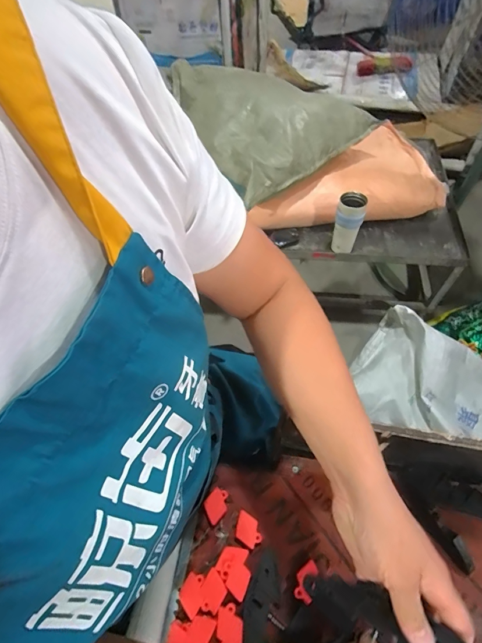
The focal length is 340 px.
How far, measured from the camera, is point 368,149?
50.72 inches

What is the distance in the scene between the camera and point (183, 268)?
254mm

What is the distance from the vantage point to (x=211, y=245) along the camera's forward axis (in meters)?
0.27

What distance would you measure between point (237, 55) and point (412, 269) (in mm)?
1831

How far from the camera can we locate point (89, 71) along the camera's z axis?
17.9cm

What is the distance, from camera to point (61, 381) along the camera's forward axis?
0.590 ft

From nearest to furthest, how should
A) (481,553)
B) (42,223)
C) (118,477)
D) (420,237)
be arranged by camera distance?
(42,223)
(118,477)
(481,553)
(420,237)

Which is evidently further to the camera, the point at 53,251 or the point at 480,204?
the point at 480,204

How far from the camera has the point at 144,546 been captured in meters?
0.24

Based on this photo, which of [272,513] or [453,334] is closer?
[272,513]

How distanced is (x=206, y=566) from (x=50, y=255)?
43.5 centimetres

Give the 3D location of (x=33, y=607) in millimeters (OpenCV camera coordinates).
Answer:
(-112, 155, 186)

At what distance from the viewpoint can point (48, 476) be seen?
0.19 metres

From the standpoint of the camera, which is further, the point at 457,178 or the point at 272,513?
the point at 457,178

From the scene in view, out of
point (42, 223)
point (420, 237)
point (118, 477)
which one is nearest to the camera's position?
point (42, 223)

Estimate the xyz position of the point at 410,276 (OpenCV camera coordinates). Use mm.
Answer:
(709, -189, 1436)

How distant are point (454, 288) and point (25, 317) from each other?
1.64 m

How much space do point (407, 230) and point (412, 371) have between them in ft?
1.68

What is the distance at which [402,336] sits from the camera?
130.4cm

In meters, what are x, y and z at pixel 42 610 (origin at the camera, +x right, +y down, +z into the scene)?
(-0.112, 0.163, 0.193)

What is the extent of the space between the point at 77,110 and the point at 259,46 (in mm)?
2482

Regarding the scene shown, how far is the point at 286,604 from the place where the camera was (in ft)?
1.35

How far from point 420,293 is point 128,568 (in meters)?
1.49
